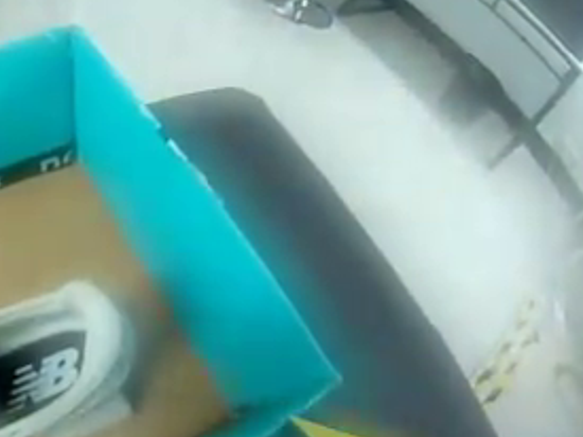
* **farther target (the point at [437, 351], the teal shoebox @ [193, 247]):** The point at [437, 351]
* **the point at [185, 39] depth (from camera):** 1788 millimeters
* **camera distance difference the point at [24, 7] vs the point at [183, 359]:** 1273 millimeters
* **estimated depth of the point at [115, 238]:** 354 millimeters
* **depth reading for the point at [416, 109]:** 2109 millimeters
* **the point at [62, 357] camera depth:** 197 millimeters
